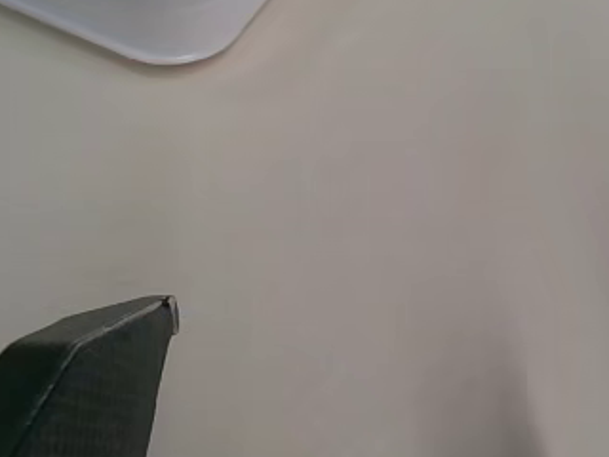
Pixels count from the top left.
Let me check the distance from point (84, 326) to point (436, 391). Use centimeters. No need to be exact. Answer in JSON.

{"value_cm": 7}

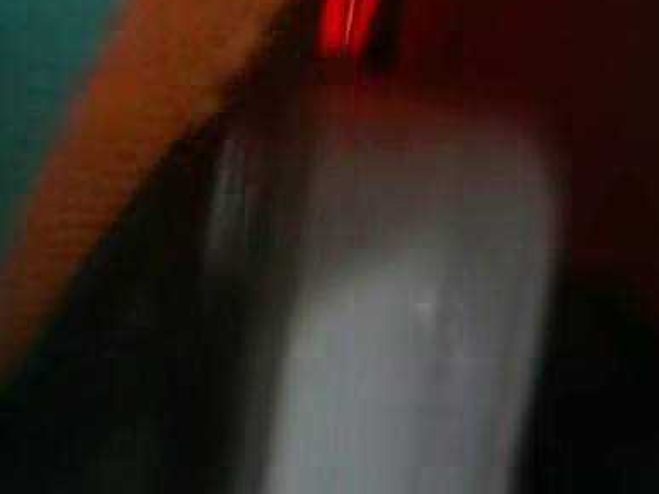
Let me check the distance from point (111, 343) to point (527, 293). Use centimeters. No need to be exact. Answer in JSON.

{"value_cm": 4}

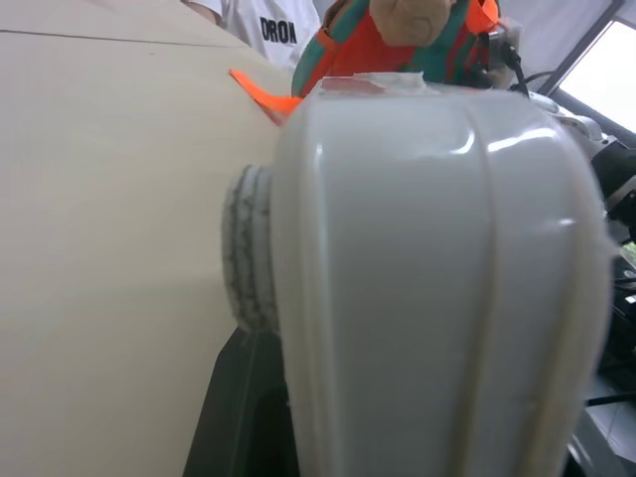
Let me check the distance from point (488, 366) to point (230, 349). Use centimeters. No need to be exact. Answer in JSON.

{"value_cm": 4}

